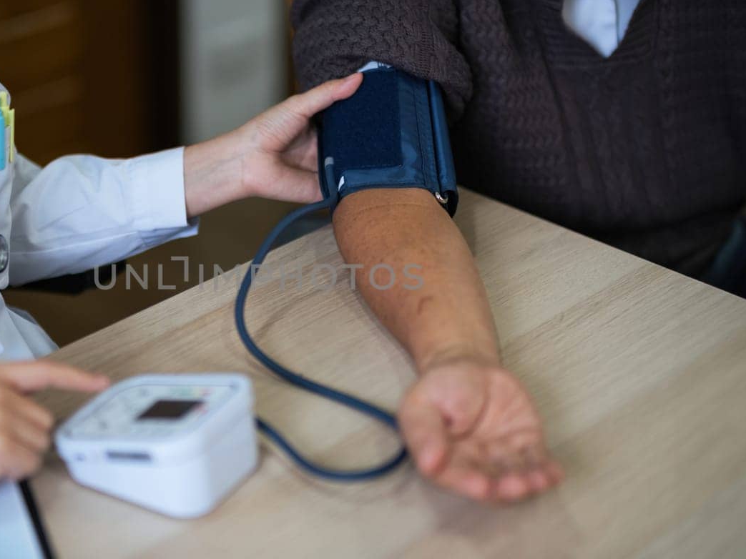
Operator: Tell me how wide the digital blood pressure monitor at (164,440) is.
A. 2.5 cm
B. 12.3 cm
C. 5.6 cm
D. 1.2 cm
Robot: B
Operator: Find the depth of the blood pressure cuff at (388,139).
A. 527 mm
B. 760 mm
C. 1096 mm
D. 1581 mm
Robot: C
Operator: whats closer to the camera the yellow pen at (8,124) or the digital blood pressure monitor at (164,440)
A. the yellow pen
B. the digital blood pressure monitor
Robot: B
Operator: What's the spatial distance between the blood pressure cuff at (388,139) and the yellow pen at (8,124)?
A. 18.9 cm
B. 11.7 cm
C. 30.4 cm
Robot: C
